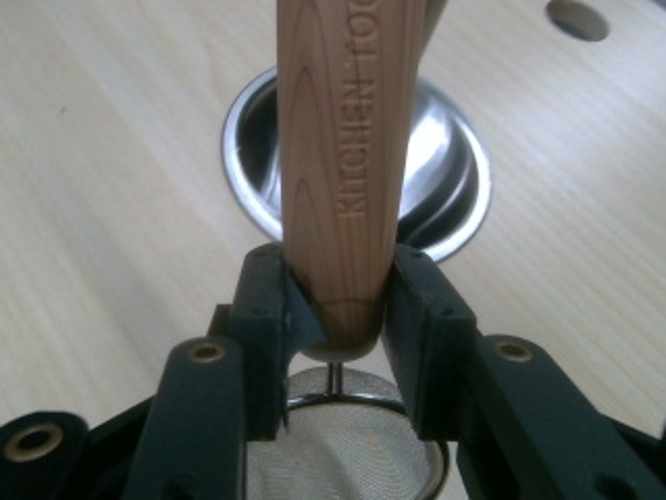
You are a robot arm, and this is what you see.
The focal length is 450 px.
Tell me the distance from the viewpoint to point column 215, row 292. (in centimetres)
19.2 cm.

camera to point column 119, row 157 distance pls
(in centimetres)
21.3 cm.

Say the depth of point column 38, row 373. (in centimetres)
16.4 cm.

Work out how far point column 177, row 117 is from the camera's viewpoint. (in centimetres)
23.0 cm.

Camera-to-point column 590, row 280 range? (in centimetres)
23.2 cm.

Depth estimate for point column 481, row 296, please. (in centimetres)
21.5 cm.

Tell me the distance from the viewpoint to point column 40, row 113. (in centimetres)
21.5 cm.

